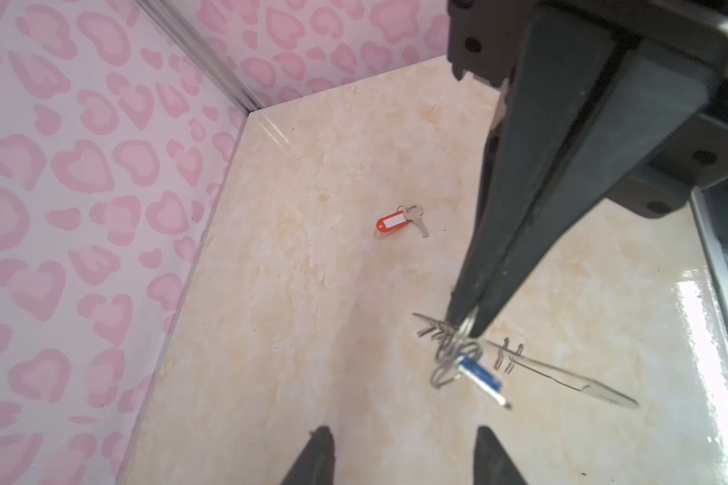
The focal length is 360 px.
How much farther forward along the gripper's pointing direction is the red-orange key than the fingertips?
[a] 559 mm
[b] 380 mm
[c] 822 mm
[b] 380 mm
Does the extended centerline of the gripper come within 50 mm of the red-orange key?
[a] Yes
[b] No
[b] No
